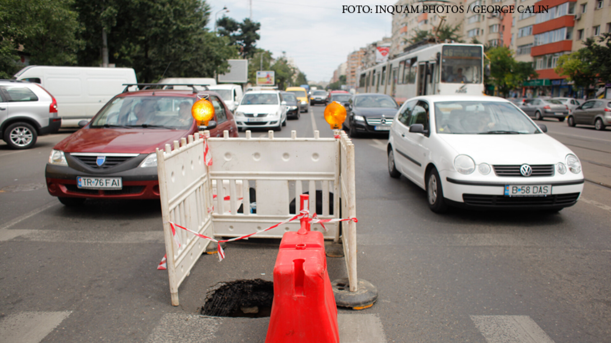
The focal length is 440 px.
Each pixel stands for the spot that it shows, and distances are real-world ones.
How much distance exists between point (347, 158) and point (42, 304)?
2548 millimetres

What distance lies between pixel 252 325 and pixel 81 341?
108cm

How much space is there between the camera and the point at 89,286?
3639 millimetres

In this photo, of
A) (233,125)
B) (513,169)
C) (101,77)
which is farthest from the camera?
(101,77)

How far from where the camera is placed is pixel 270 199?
180 inches

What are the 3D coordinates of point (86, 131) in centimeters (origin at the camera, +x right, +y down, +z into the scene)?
(-312, -57, 628)

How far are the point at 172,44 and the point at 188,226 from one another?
87.9 feet

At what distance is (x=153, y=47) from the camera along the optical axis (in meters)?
28.2

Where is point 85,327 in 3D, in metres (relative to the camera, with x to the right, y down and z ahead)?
(-1.49, 1.06, 2.99)

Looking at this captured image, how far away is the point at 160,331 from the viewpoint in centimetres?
295

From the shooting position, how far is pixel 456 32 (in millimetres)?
78562

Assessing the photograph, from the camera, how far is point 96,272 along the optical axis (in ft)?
12.9

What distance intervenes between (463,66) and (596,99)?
9090 millimetres

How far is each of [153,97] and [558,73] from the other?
4128cm

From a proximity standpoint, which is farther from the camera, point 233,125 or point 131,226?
point 233,125

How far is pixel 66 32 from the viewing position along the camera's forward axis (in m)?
20.8

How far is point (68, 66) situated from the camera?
875 inches

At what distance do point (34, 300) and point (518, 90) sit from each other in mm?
61324

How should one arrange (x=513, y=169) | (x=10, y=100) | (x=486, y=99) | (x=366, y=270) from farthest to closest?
(x=10, y=100), (x=486, y=99), (x=513, y=169), (x=366, y=270)

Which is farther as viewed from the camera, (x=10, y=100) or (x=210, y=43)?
(x=210, y=43)

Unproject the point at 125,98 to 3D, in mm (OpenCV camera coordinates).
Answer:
(-2833, -1157, 6965)

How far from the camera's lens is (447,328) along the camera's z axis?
2.97m
